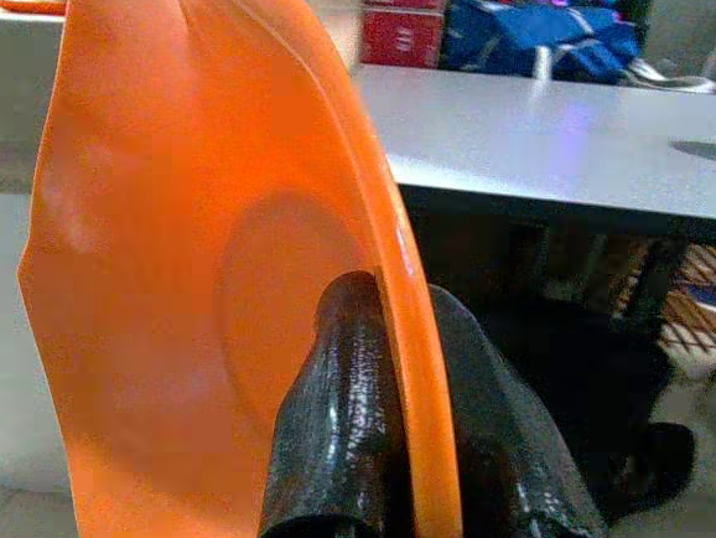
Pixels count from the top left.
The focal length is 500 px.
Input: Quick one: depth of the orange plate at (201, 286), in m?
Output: It's 0.16 m away.
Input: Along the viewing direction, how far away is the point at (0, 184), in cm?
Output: Roughly 54 cm.
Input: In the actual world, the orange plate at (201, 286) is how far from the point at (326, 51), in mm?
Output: My estimate is 110 mm.
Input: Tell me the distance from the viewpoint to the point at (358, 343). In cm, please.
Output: The camera is 7 cm from the point at (358, 343).
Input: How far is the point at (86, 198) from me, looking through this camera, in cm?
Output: Roughly 17 cm from the viewpoint.
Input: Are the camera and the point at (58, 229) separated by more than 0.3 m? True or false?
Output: False
